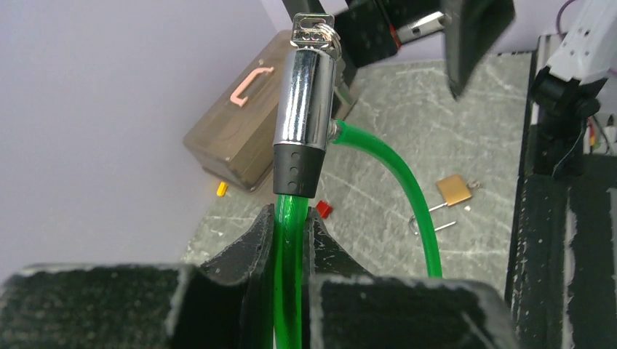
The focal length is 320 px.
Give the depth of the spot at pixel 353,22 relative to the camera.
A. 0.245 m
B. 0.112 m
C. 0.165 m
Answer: A. 0.245 m
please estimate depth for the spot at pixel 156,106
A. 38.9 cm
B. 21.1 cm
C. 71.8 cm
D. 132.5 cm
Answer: C. 71.8 cm
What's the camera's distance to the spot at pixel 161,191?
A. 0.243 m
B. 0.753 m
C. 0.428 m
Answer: B. 0.753 m
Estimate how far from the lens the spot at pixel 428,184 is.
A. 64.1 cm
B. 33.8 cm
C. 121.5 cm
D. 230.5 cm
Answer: A. 64.1 cm
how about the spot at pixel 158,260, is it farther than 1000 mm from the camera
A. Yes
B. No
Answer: B. No
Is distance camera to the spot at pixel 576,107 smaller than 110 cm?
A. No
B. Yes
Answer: B. Yes
